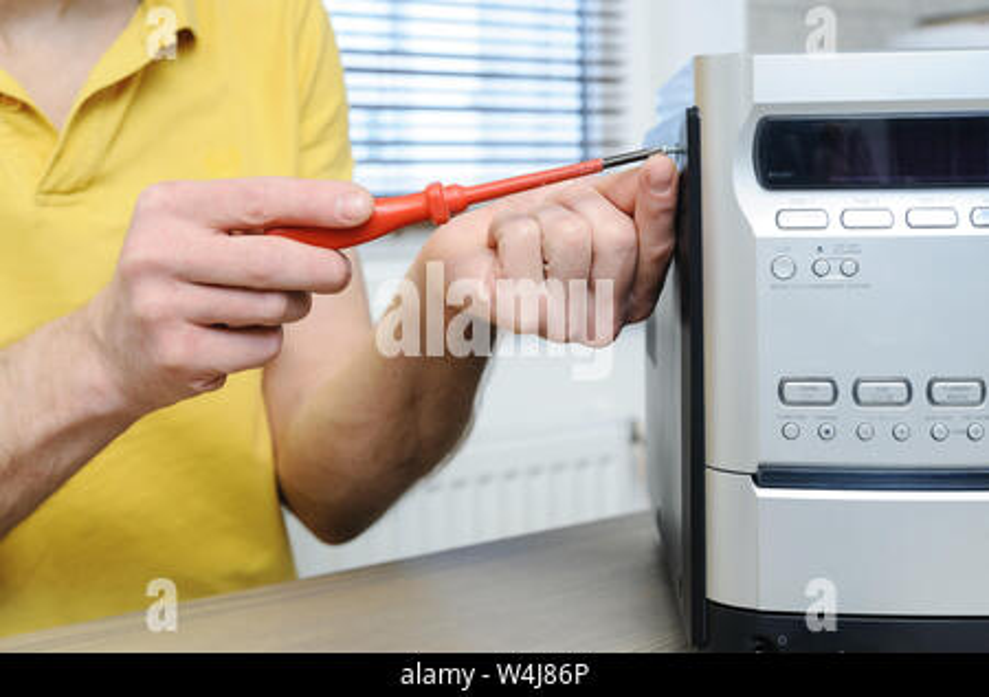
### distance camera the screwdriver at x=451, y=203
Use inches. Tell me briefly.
The screwdriver at x=451, y=203 appears at a camera distance of 27.8 inches.

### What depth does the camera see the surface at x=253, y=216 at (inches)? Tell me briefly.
From the lens, the surface at x=253, y=216 is about 27.1 inches away.

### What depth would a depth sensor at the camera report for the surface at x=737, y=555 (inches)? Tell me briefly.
The distance between the lens and the surface at x=737, y=555 is 27.4 inches.

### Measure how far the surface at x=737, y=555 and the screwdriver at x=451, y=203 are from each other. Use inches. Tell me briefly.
The screwdriver at x=451, y=203 lies at a distance from the surface at x=737, y=555 of about 7.8 inches.

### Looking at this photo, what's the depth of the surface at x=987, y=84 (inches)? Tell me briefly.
Along the camera's viewing axis, the surface at x=987, y=84 is 26.3 inches out.

